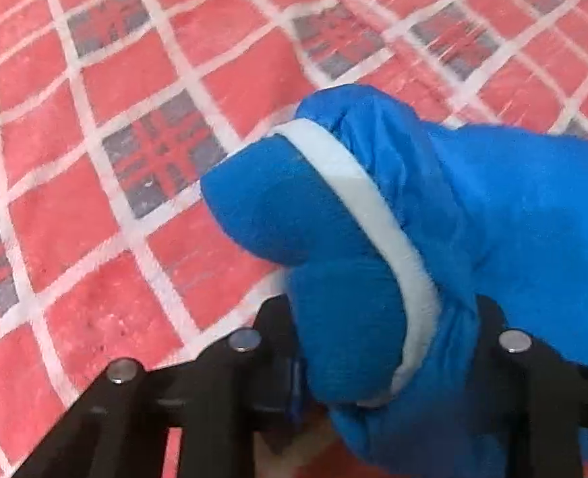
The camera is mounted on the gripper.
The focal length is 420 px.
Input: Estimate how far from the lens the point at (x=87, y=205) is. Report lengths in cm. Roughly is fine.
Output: around 15 centimetres
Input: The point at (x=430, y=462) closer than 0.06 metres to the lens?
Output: no
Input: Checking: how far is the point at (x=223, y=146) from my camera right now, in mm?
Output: around 160 millimetres
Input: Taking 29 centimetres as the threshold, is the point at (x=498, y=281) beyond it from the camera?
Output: no
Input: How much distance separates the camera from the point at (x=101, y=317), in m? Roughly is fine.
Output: around 0.14 metres
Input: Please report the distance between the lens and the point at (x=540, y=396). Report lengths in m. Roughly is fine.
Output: around 0.06 metres
